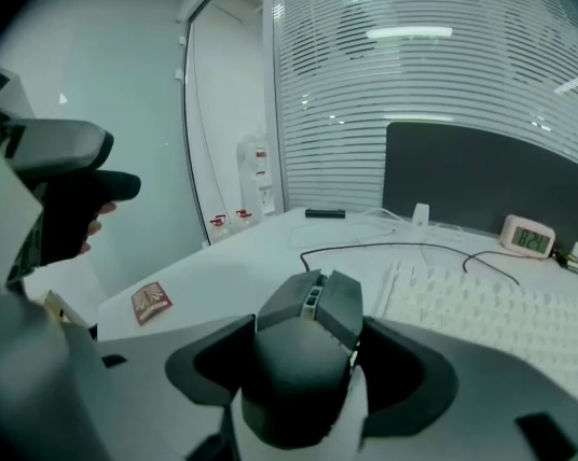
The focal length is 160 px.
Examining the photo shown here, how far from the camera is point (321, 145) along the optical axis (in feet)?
1.608

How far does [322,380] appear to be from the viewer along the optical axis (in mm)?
65

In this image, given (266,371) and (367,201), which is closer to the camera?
(266,371)

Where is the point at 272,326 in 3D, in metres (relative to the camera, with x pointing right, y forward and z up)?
(-0.012, 0.093, -0.060)

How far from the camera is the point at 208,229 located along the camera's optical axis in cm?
136.3

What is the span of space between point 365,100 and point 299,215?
15.64 inches

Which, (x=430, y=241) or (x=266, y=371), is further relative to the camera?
(x=430, y=241)

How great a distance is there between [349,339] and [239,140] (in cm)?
201.0

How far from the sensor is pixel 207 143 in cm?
142.2

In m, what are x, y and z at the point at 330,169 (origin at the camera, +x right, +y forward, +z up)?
(0.131, 0.498, 0.199)

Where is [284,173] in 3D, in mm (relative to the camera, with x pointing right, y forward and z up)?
(-21, 603, 215)

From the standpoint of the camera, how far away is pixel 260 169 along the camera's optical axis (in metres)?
1.723

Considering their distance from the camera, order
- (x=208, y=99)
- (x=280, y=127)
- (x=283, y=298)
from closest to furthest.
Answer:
(x=283, y=298) < (x=280, y=127) < (x=208, y=99)

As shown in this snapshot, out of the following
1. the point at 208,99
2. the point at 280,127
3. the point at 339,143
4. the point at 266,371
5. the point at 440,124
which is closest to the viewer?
the point at 266,371

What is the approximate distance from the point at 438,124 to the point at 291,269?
44.1 cm

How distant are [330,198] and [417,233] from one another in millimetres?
298

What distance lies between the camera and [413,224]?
33.8 centimetres

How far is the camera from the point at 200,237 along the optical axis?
4.182ft

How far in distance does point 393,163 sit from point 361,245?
23.3 cm

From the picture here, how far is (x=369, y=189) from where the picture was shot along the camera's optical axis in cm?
43.9

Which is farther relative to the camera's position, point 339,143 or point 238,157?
point 238,157

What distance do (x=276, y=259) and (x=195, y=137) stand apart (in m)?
1.615

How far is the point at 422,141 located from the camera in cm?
27.3
